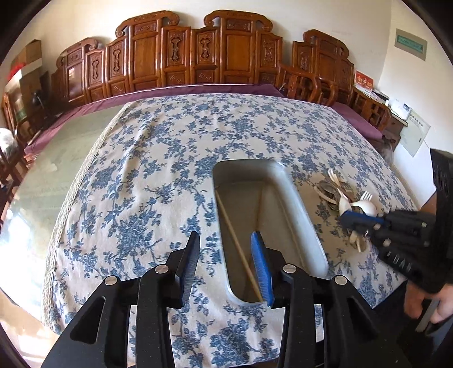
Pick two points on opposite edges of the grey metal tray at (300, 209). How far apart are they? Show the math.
Actual size ≈ 12.8 cm
Edge pixels: (221, 238), (305, 208)
Size in pixels = √((305 - 221)² + (238 - 208)²) = 89 px
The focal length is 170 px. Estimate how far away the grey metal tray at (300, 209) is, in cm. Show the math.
Distance from the camera = focal length × actual size / size in pixels = 170 × 12.8 / 89 = 24.4 cm
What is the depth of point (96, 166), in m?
0.33
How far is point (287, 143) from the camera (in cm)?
42.3
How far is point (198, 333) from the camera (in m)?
0.16
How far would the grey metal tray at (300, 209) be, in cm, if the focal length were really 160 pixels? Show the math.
Distance from the camera = focal length × actual size / size in pixels = 160 × 12.8 / 89 = 23.0 cm
